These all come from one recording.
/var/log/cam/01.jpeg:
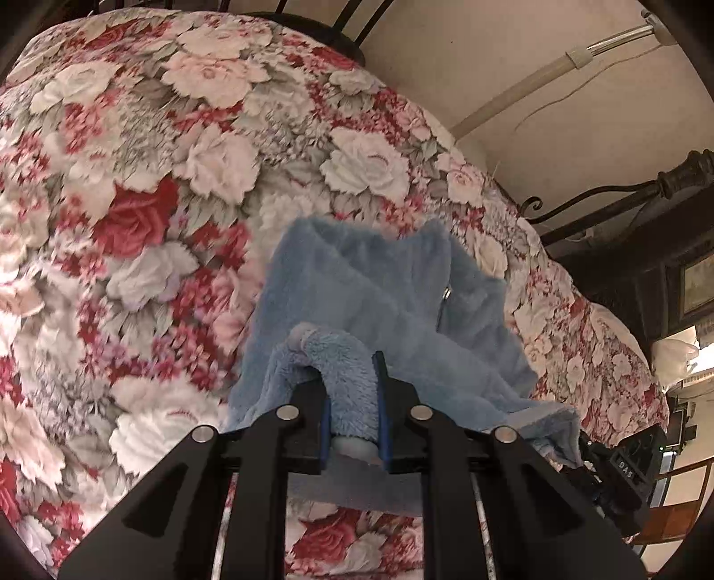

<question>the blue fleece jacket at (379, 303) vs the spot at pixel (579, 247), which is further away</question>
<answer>spot at pixel (579, 247)</answer>
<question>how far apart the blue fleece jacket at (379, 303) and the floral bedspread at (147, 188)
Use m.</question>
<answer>0.213</answer>
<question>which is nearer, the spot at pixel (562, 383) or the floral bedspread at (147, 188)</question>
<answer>floral bedspread at (147, 188)</answer>
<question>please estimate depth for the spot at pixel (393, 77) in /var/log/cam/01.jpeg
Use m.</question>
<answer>0.563</answer>
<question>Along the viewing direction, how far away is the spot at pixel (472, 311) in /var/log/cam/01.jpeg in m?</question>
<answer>0.280</answer>
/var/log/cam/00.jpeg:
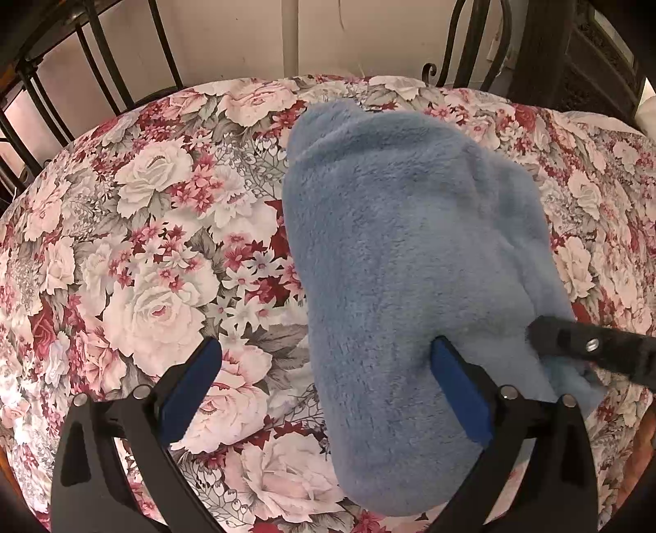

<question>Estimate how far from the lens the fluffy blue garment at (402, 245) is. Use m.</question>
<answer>0.114</answer>
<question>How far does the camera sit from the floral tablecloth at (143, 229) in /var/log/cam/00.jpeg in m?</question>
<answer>0.198</answer>
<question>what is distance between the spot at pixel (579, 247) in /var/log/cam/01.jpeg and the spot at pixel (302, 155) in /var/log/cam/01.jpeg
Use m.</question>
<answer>1.029</answer>
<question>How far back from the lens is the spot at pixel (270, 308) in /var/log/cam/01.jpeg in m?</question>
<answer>0.181</answer>
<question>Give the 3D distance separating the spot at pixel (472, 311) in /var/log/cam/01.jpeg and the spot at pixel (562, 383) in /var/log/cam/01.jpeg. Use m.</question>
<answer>0.292</answer>
